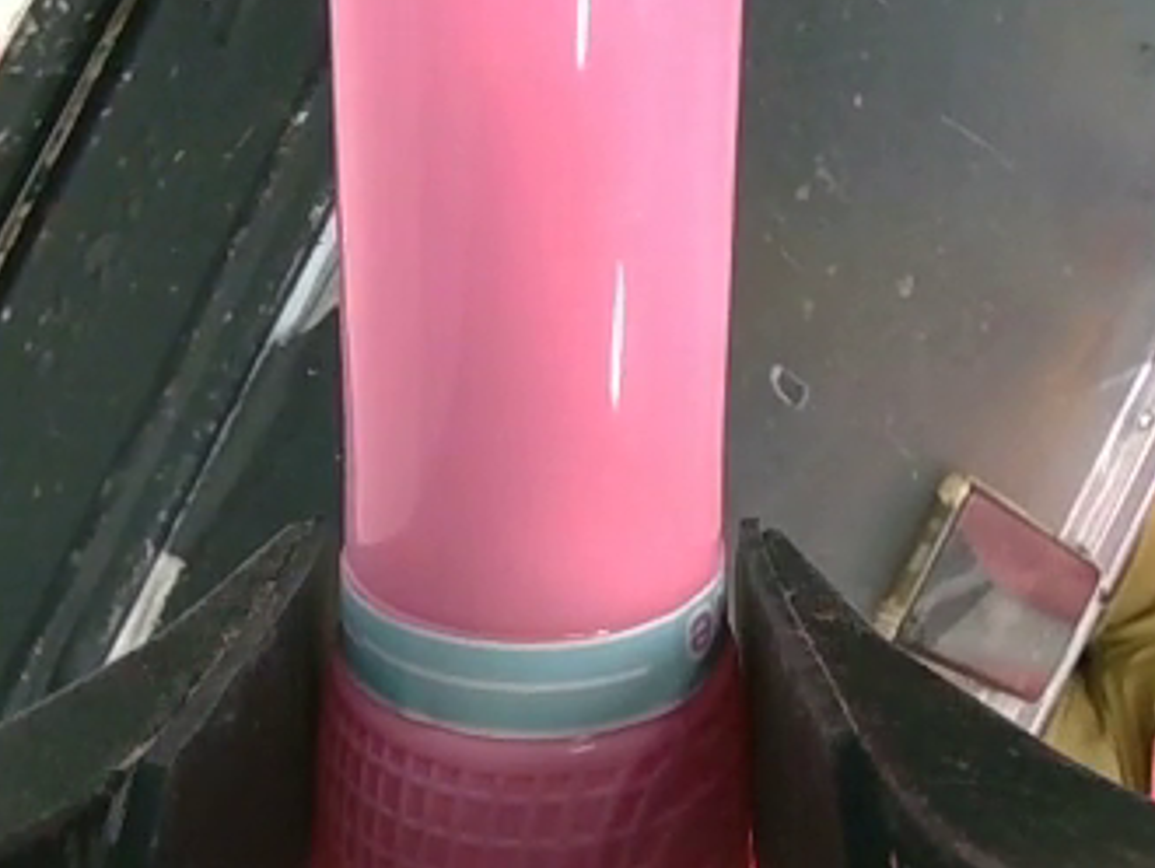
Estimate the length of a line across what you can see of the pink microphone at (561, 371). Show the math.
Physical size: about 3.1 cm
Endpoints: (348, 371), (722, 371)
Size in pixels = 722 - 348 = 374 px
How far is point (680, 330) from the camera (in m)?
0.110
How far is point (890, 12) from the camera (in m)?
0.450
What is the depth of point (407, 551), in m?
0.113
